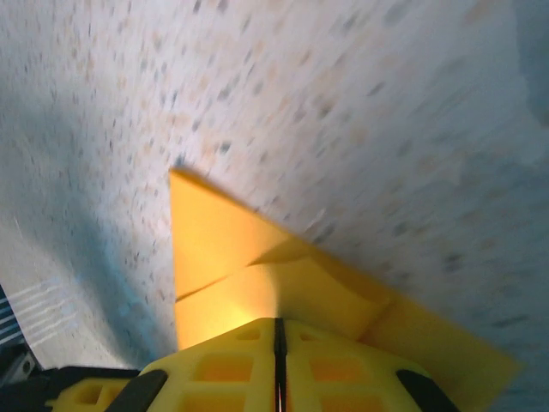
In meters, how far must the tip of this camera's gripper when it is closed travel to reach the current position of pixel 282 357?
0.02

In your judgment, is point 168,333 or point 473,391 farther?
point 168,333

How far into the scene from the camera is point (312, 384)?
5.8 centimetres

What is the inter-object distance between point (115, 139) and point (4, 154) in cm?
18.3

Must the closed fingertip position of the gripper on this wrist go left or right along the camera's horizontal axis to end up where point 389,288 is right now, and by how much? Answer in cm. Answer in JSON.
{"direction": "right", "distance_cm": 2.1}

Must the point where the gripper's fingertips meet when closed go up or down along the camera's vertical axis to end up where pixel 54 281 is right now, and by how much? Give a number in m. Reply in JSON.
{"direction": "down", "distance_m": 0.024}

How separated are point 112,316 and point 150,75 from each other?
15.8cm

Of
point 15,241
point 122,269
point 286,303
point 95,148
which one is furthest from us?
point 15,241

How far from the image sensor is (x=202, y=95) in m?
0.08

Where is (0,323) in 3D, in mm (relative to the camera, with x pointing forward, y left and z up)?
(572, 474, -196)

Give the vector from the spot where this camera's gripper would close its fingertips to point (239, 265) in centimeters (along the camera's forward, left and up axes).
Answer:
(0.3, 1.2, 1.9)

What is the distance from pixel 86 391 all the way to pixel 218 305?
96mm

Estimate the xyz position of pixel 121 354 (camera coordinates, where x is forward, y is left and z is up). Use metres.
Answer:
(0.214, 0.099, -0.093)

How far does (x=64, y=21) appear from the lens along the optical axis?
11.8 cm

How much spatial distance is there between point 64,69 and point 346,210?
5.05 inches

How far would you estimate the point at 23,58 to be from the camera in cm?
15.5

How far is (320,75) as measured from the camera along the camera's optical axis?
0.06 meters

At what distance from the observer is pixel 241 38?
0.07 metres

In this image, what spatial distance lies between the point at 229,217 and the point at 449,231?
55 mm

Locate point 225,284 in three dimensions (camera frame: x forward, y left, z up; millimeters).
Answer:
(104, 16, -23)

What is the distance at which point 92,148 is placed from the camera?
138 millimetres

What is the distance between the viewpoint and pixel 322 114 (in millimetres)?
64

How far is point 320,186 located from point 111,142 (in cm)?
9.1

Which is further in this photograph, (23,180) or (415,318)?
(23,180)

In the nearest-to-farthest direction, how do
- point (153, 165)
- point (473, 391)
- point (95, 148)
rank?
point (473, 391), point (153, 165), point (95, 148)

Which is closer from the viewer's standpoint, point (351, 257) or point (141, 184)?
point (351, 257)

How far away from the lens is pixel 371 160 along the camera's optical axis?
6.1 cm
